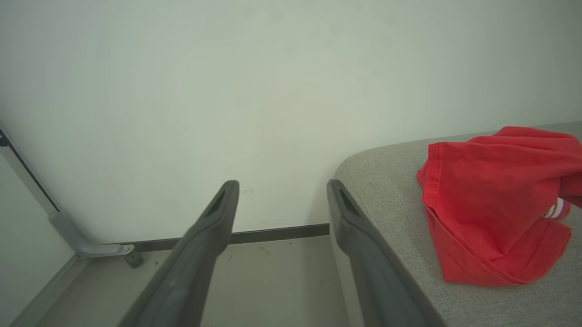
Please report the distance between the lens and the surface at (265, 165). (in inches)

24.4

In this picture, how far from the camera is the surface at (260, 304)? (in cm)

58.6

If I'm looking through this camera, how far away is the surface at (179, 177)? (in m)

0.651

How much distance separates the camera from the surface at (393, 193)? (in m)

0.344

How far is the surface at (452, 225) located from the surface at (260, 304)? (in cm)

52.2

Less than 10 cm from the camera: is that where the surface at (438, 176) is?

No

